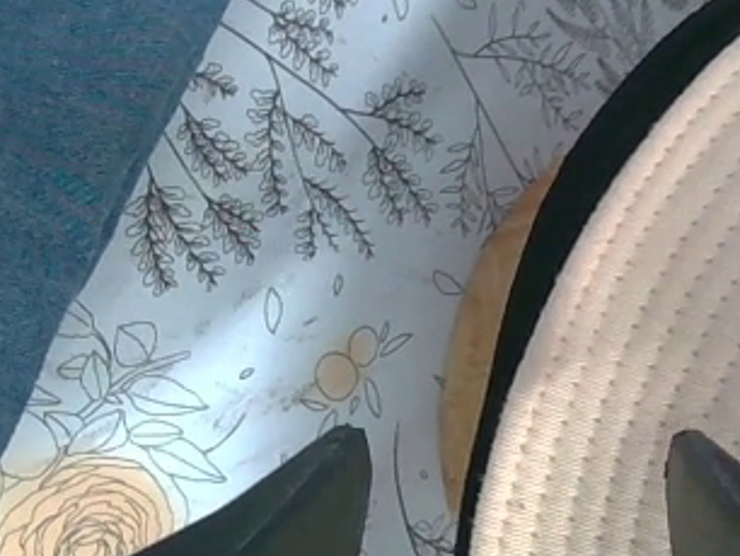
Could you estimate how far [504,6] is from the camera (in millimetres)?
240

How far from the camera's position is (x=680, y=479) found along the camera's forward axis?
0.440ft

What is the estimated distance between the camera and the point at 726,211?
0.533ft

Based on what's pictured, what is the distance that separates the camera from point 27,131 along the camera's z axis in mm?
149

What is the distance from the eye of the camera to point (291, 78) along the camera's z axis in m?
0.208

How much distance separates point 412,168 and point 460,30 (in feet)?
0.120

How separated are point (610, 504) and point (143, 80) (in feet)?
0.347

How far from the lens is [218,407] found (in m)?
0.207

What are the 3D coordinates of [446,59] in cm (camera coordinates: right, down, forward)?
(1.9, -5.3, 23.2)

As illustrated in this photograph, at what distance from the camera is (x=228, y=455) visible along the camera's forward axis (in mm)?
210

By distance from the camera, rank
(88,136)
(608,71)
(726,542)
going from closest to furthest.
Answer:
(726,542)
(88,136)
(608,71)

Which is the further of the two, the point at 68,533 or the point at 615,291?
the point at 68,533

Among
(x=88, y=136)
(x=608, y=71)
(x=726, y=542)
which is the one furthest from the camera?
(x=608, y=71)

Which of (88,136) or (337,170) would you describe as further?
(337,170)

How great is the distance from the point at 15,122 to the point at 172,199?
5.0 centimetres

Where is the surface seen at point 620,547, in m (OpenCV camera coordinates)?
(0.045, 0.048, 0.161)

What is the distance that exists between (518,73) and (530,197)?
32 millimetres

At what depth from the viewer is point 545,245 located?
0.174 meters

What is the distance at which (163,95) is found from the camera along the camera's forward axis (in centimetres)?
16.2

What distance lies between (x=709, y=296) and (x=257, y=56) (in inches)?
4.11

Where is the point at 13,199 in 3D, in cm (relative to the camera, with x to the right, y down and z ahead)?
(-5.1, -1.1, 14.8)

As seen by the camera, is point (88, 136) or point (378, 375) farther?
point (378, 375)

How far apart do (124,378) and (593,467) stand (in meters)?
0.094
